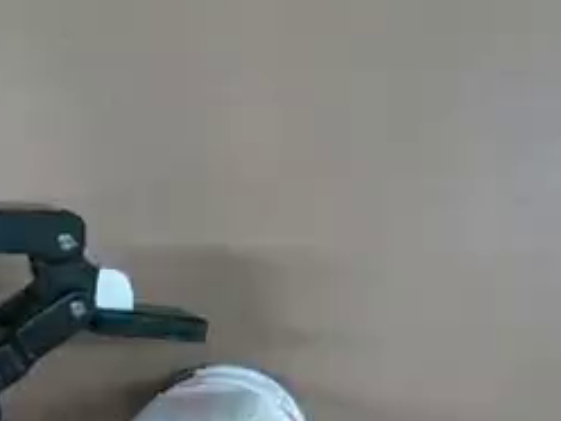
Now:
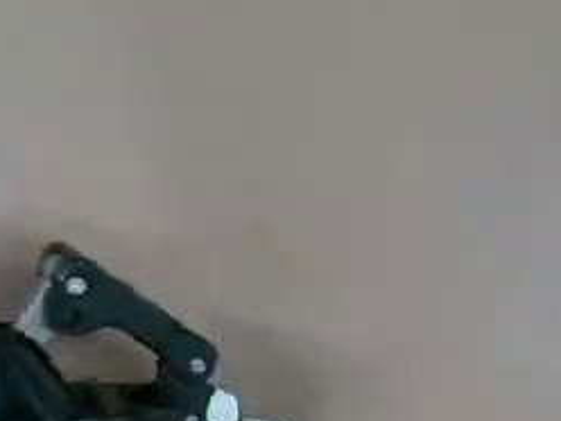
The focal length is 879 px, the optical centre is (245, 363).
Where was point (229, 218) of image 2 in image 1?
[132, 155]
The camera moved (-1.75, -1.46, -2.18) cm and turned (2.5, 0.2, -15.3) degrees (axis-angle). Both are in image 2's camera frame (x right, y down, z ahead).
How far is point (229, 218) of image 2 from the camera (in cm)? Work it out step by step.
Match in image 1: (132, 155)
Lens distortion: small
With the camera's turn undone = (132, 155) rotated by (-2.5, -0.2, 15.3) degrees = (183, 172)
Parallax in x = 183 - 229 = -46 px
Pixels from centre = 183 - 245 = -62 px
Depth = (focal length * move right - pixels from centre * move ahead) / parallax = (879 * (-1.75) - (-62) * (-2.18)) / (-46) = (-1538.25 - 135.16) / (-46) = -1673.41 / (-46) = 36.4 cm
